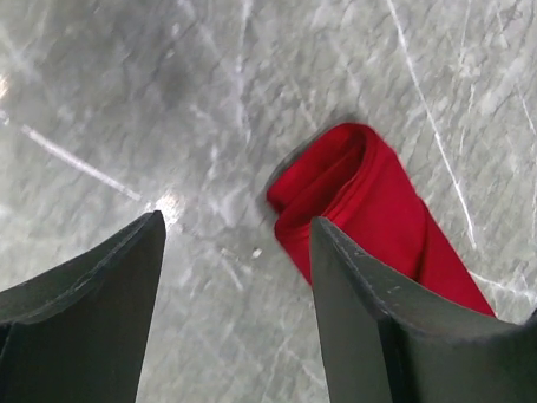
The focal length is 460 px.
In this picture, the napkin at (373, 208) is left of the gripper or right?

Right.

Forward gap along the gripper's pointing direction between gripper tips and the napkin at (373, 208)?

7.2 cm.

